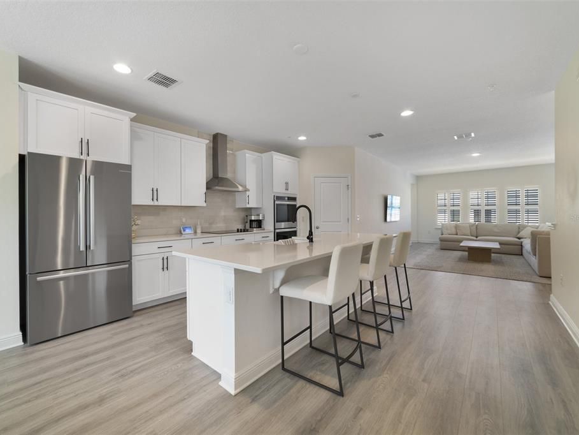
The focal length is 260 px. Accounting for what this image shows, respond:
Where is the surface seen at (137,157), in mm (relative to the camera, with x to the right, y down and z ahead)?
(-2046, -801, 3469)

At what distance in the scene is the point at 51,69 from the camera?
2.55 meters

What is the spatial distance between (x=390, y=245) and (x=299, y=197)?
11.9 ft

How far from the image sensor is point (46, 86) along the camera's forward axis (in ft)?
9.47

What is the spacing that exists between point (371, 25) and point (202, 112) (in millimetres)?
2507

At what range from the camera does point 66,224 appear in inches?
99.5

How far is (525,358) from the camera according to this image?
2.21 meters

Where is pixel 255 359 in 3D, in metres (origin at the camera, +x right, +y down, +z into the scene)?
(-0.25, 1.03, 1.91)

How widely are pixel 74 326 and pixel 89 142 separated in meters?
1.92

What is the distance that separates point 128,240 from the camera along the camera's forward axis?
9.76 ft

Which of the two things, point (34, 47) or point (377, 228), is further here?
point (377, 228)

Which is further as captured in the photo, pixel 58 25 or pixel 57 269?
pixel 57 269

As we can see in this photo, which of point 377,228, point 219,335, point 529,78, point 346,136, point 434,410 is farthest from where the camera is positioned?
point 377,228

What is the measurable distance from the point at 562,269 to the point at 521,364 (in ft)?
5.51

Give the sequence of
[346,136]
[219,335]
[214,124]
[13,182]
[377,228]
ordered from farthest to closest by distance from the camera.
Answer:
[377,228], [346,136], [214,124], [13,182], [219,335]

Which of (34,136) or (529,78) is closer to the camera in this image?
(34,136)

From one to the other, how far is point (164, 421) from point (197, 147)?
143 inches

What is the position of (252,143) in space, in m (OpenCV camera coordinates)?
(-0.79, -1.54, 5.49)

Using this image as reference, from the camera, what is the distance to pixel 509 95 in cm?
349

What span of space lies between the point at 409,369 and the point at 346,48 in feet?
8.92

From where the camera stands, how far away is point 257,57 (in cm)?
247

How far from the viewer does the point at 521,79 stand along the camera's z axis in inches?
120

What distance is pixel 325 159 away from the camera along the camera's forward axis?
19.6 feet
